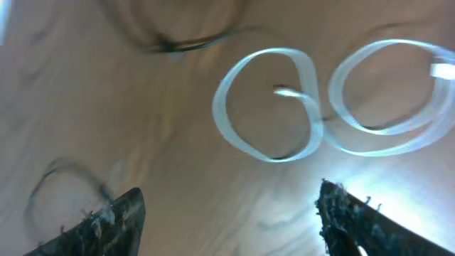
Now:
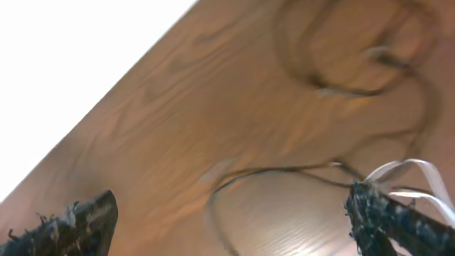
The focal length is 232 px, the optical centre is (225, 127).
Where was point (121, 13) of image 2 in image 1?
out of view
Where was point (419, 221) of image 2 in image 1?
on the gripper
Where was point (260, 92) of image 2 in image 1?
[119, 77]
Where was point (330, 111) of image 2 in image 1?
[190, 72]
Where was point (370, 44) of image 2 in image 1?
out of view
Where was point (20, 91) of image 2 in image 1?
out of view
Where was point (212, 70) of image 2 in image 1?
[63, 71]
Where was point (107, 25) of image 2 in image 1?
out of view
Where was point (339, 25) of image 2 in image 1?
out of view
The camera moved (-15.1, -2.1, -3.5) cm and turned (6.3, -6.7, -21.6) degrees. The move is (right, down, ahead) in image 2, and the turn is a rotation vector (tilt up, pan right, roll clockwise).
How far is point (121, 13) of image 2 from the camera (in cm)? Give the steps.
Match in image 1: out of view, so can't triangulate
Depth by eye ≈ 39.8 cm
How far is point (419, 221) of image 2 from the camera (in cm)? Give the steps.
Match in image 1: it moves with the camera, so can't triangulate
Depth by eye ≈ 6.6 cm
